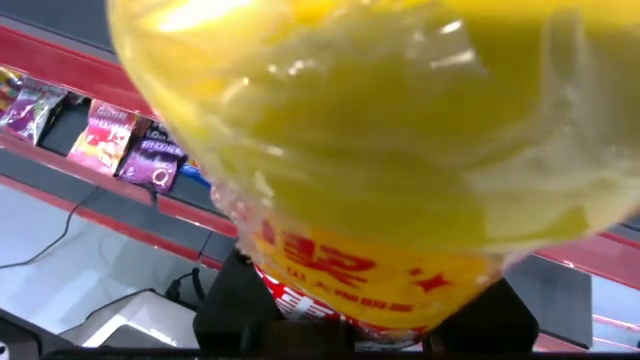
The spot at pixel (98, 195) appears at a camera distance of 1052 mm.
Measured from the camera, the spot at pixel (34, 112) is 688 mm away.
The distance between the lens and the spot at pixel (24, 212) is 1132 mm.
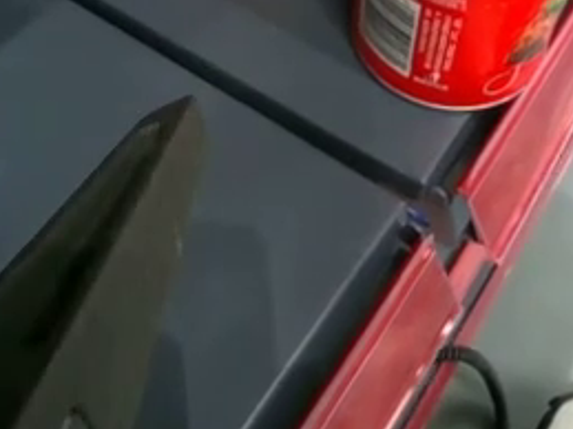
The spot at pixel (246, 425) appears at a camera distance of 193 mm.
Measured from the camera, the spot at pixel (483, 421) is 1047 mm away.
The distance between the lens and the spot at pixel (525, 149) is 239 mm.
